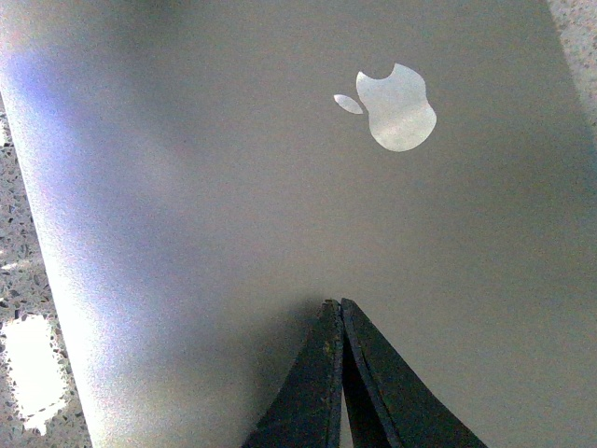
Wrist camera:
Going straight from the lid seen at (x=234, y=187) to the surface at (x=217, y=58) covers 3.9 cm.
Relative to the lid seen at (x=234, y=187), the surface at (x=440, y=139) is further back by 2.9 cm.
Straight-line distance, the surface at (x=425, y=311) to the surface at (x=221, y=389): 6.5 cm.
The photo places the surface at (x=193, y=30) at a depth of 10.7 cm.
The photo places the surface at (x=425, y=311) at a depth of 11.6 cm.
